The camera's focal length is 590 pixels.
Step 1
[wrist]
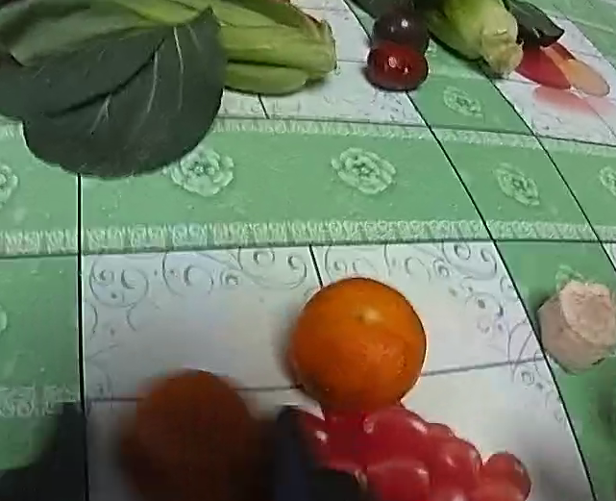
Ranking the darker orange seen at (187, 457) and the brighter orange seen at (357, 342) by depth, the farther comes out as the brighter orange.
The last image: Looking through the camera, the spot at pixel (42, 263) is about 154 mm away.
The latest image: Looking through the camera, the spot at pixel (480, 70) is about 288 mm away.
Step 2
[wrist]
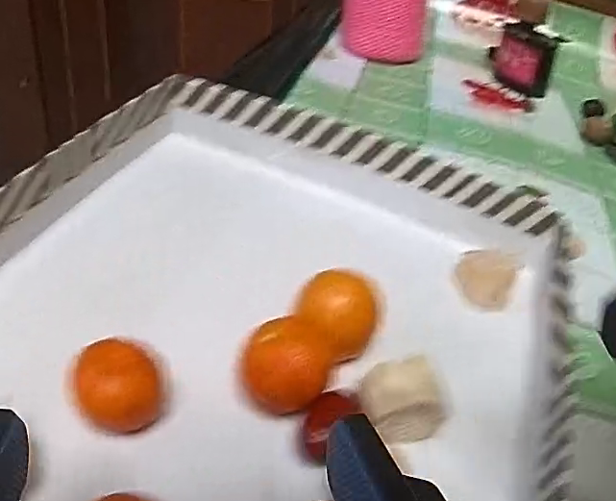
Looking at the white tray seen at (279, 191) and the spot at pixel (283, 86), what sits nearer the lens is the white tray seen at (279, 191).
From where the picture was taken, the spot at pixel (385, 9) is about 488 mm away.
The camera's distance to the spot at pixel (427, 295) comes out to 266 mm.
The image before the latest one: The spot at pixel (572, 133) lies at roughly 272 mm from the camera.
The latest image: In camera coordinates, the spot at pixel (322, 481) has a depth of 181 mm.
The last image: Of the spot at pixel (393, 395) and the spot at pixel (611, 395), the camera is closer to the spot at pixel (393, 395).
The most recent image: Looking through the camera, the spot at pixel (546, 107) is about 502 mm away.
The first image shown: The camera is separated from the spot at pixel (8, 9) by 186 mm.
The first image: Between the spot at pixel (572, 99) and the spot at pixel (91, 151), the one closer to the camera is the spot at pixel (91, 151).
